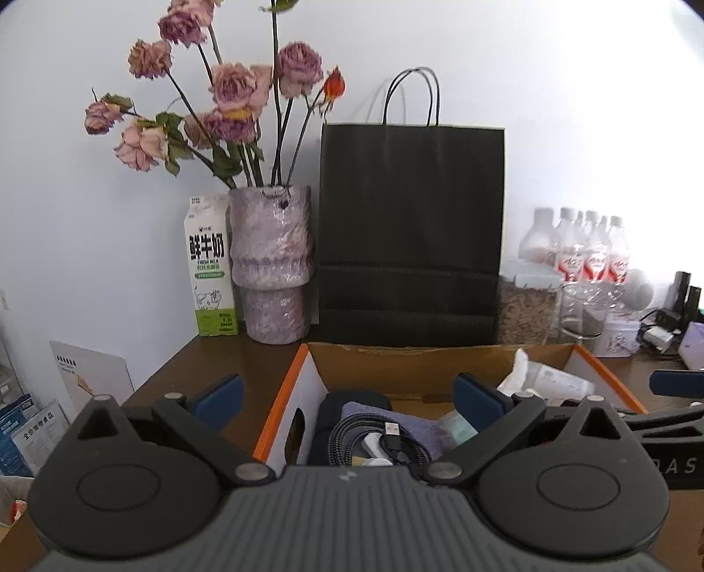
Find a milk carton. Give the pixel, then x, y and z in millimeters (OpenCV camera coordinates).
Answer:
[211, 269], at (-220, -41, 495)

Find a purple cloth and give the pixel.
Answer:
[423, 429]

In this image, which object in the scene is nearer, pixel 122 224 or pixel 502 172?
pixel 502 172

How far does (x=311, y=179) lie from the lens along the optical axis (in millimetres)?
517

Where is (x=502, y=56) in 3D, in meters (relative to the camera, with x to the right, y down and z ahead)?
(0.266, -0.413, 0.411)

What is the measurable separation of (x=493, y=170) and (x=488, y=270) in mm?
136

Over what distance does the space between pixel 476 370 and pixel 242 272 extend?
34.5 centimetres

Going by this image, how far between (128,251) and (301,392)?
1.917 ft

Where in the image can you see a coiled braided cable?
[352, 434]

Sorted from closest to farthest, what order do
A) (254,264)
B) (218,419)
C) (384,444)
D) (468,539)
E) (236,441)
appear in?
1. (468,539)
2. (218,419)
3. (384,444)
4. (236,441)
5. (254,264)

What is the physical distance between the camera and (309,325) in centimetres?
54.0

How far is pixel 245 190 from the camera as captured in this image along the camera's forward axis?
0.421 m

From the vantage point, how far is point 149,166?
0.345 meters

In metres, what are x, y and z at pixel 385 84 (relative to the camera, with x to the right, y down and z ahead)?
(0.059, -0.346, 0.459)

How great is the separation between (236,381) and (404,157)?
37.7 cm

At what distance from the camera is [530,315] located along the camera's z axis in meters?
0.442

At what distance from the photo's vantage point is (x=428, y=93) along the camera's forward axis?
0.457 m

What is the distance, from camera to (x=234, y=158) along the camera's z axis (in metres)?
0.422

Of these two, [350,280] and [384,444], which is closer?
[384,444]

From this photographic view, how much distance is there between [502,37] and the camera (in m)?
0.396
